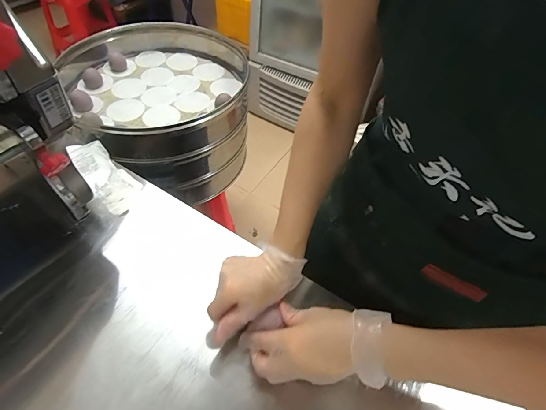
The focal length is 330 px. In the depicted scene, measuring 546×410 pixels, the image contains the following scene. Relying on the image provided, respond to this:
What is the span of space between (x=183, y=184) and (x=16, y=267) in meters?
0.39

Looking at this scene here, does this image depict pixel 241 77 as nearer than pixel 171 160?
No

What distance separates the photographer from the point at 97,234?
52.2cm

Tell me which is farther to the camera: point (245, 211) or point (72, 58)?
point (245, 211)

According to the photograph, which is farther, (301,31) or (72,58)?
(301,31)

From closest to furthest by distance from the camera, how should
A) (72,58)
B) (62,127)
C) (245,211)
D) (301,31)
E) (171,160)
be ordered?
(62,127)
(171,160)
(72,58)
(245,211)
(301,31)

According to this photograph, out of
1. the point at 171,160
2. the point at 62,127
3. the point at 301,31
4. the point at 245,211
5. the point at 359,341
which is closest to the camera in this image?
the point at 359,341

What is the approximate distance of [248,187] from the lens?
1559 mm

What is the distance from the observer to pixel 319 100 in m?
0.39

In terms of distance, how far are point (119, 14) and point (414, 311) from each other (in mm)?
2263

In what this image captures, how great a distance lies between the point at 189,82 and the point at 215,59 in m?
0.15

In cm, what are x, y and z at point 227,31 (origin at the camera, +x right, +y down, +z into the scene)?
(-27.0, -102.5, 185.0)

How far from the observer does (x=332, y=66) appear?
349mm

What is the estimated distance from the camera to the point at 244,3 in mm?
1832

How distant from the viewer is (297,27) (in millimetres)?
1648

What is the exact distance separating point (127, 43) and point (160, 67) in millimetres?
128

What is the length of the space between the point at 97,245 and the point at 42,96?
0.26m

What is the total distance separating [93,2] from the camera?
190.7cm

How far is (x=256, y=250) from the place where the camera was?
54.6 centimetres

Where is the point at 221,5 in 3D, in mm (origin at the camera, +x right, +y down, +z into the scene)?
(-284, -1098, 1719)

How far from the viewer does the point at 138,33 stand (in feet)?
3.13

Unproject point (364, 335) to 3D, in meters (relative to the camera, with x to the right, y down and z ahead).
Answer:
(0.089, 0.127, 0.337)

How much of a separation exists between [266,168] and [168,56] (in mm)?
823
